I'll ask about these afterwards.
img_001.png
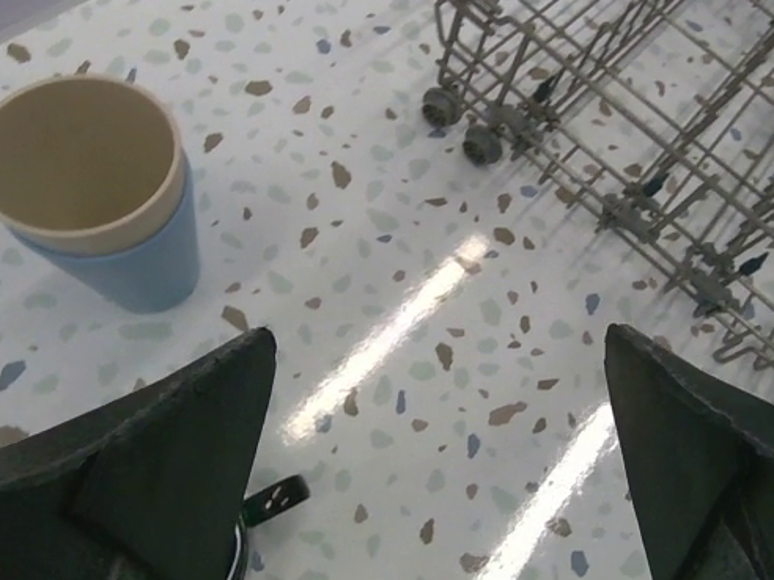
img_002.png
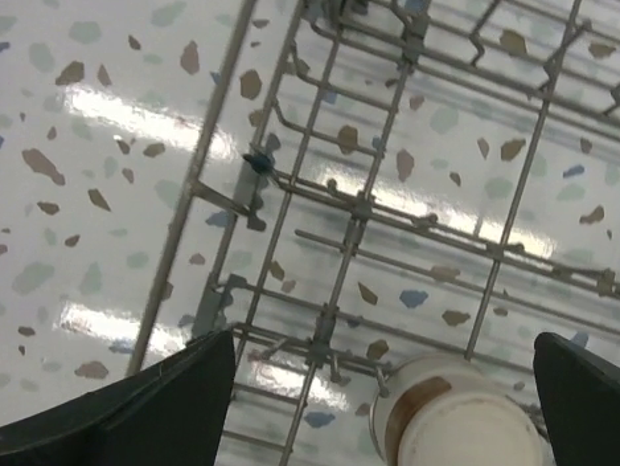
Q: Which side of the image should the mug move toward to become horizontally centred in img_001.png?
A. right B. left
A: A
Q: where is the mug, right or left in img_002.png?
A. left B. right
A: B
